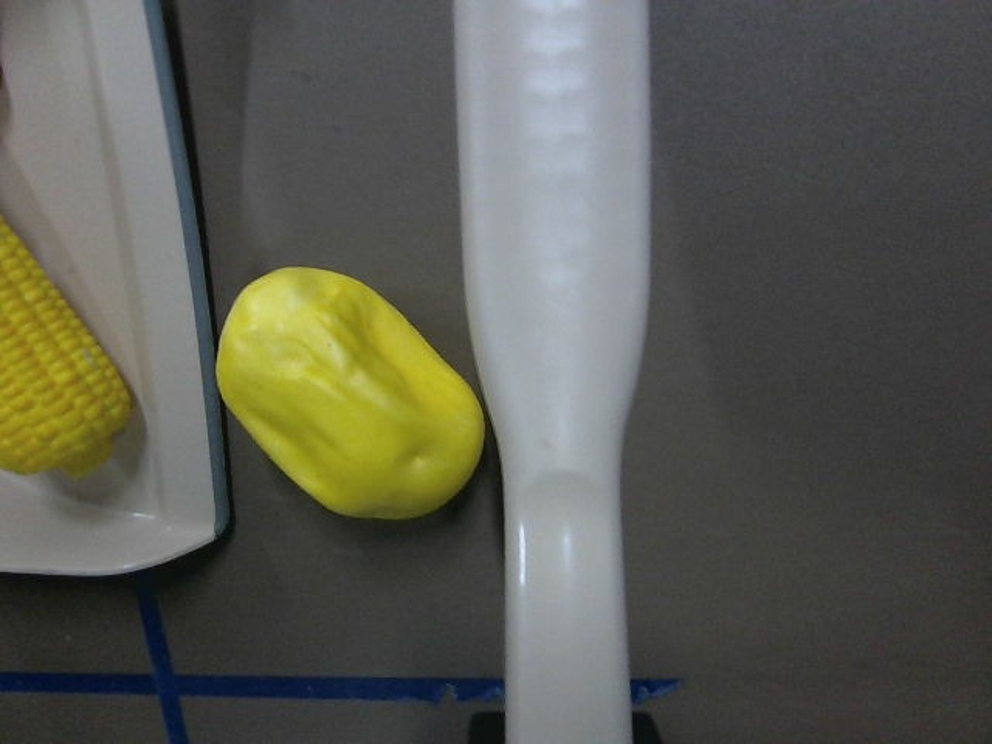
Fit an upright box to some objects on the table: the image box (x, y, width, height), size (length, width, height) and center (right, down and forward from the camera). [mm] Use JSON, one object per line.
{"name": "yellow toy potato", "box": [217, 267, 267, 252], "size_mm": [87, 54, 50], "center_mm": [-43, 7, 235]}

